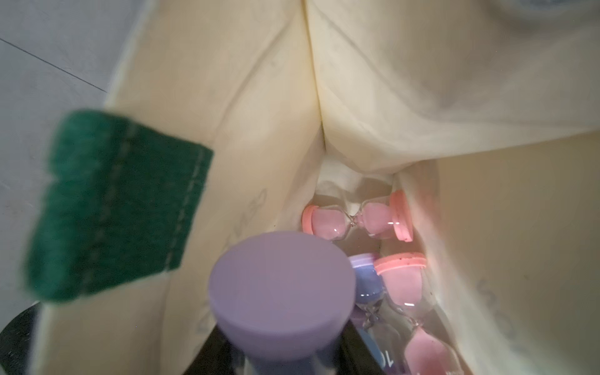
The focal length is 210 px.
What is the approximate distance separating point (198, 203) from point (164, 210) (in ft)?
0.040

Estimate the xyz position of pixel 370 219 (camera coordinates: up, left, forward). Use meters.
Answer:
(-0.027, -0.074, 0.193)

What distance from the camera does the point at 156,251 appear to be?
0.201 feet

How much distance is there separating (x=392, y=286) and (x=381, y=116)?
0.159m

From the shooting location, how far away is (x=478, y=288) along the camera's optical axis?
118 millimetres

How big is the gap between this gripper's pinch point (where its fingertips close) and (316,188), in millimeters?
165

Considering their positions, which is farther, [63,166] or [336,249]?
[336,249]

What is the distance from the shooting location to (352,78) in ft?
0.207

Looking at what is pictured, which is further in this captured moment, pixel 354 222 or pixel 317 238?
pixel 354 222

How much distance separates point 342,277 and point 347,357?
25 mm

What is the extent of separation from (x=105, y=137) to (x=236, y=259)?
4.9cm

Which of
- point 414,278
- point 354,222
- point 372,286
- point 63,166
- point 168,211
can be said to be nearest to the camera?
point 63,166

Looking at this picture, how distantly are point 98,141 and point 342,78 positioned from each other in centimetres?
6.5

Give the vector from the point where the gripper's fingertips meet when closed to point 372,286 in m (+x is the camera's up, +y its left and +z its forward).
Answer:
(-0.035, -0.076, 0.099)

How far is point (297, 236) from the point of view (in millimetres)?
82

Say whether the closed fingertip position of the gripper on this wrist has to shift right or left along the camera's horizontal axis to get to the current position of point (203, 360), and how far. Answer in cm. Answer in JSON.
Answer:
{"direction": "left", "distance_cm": 2.8}

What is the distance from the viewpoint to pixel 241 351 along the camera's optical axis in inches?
2.61

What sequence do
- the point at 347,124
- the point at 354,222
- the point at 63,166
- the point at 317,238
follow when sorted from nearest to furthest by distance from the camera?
the point at 63,166
the point at 317,238
the point at 347,124
the point at 354,222

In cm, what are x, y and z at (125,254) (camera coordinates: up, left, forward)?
(-1.6, 4.1, 5.3)

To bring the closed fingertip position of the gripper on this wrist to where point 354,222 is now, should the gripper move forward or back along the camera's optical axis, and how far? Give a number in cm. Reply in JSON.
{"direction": "forward", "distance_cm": 11.9}

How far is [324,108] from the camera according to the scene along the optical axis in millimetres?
108

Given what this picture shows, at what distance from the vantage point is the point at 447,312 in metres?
0.153

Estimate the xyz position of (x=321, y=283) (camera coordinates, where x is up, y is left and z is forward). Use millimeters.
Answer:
(-28, -10, 67)

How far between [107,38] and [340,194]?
0.480 meters

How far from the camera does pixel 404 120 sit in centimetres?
6.0

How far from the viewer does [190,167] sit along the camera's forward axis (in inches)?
2.36

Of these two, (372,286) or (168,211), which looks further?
(372,286)
